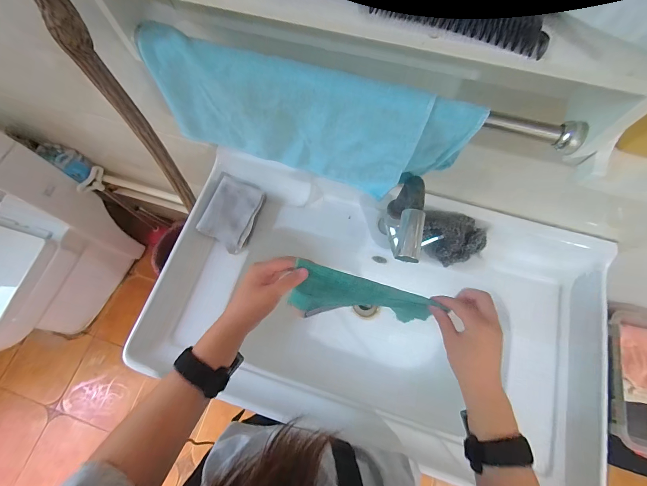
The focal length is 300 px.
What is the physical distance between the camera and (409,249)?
0.36 meters

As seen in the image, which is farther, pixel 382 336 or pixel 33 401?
pixel 33 401

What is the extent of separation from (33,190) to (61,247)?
8.67 inches

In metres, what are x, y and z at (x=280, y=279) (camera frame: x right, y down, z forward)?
(-0.056, 0.046, 0.380)

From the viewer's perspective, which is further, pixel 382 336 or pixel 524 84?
pixel 382 336

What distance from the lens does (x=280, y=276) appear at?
38.2 cm

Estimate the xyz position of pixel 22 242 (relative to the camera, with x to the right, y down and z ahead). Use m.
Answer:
(-1.237, -0.003, 1.221)

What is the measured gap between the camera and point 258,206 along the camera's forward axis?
631 mm

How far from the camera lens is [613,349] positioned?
714 mm

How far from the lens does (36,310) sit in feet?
3.35

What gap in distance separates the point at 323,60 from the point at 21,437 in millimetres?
1644

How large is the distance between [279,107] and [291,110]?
0.01 meters

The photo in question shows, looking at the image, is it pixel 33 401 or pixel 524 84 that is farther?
pixel 33 401

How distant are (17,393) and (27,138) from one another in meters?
0.97

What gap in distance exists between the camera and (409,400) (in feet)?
1.87

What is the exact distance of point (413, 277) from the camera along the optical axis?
0.63 m

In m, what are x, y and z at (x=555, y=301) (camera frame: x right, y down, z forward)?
(0.447, 0.112, 0.573)

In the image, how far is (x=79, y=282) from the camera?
114.7cm

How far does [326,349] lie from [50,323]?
111.1 centimetres

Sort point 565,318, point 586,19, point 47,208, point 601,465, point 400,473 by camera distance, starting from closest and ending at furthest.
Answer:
point 586,19, point 400,473, point 601,465, point 565,318, point 47,208

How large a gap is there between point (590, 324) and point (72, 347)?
1.69m

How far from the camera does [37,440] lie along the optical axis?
1099 millimetres

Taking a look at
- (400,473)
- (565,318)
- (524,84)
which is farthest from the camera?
(565,318)
